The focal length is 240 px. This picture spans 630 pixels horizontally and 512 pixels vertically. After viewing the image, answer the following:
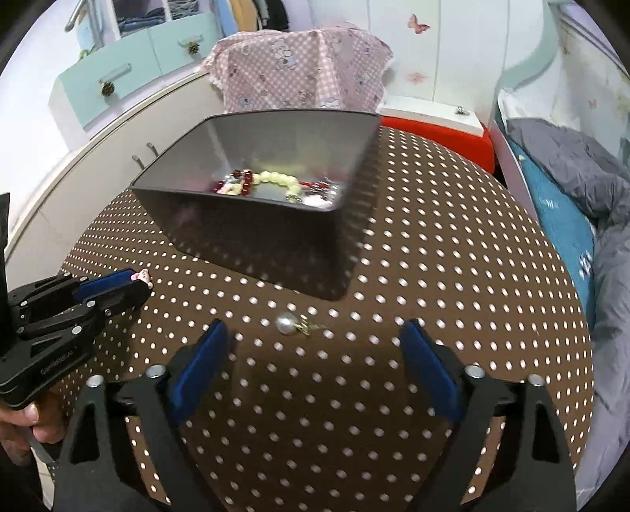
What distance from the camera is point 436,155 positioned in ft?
0.666

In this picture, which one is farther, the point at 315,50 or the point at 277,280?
the point at 315,50

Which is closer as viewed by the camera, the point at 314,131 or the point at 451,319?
the point at 451,319

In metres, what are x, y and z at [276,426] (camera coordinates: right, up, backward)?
(-0.018, -0.083, -0.097)

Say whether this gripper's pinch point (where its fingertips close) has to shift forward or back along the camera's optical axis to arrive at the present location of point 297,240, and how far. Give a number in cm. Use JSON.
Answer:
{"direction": "back", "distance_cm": 3.1}

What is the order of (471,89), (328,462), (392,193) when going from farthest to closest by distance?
1. (471,89)
2. (392,193)
3. (328,462)

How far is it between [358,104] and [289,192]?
1017mm

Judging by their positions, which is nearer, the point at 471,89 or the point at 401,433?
the point at 401,433

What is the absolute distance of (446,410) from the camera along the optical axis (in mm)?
56

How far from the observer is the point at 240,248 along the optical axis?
0.405ft

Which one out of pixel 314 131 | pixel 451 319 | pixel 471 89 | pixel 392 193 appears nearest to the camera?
pixel 451 319

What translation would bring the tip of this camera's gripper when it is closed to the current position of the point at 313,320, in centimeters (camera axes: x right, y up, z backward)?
(-0.1, 0.2, -0.1)

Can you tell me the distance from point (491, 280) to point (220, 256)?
0.570ft

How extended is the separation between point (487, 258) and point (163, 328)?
0.224 meters

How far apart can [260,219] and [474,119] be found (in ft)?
4.631

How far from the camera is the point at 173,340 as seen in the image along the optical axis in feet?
0.424

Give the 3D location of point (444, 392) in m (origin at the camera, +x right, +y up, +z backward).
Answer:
(0.042, -0.043, -0.061)

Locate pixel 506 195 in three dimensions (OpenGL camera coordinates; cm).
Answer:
(17.7, 5.6, -16.5)

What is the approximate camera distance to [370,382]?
106 mm

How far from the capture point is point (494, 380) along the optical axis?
0.056 meters

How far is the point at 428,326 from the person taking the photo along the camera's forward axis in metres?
0.118

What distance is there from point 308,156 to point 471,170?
0.156 metres

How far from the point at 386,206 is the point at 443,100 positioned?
1465 millimetres

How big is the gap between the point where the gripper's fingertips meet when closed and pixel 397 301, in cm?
4.8

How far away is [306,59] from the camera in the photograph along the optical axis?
61.7 centimetres

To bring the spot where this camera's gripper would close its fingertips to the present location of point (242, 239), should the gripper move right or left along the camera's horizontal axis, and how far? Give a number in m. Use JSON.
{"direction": "left", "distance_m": 0.035}

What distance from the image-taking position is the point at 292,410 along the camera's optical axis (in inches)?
4.01
